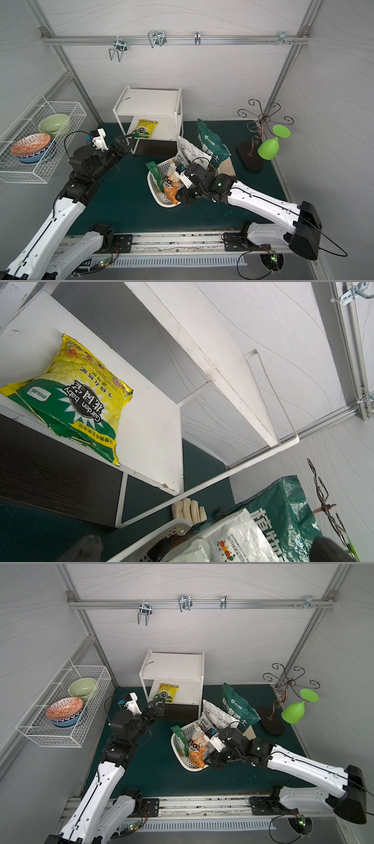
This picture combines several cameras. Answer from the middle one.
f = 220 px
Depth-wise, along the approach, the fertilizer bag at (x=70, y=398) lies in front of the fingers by 14.7 cm.
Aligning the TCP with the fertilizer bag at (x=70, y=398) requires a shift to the left.
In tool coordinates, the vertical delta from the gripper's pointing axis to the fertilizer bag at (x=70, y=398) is 1.0 cm up.
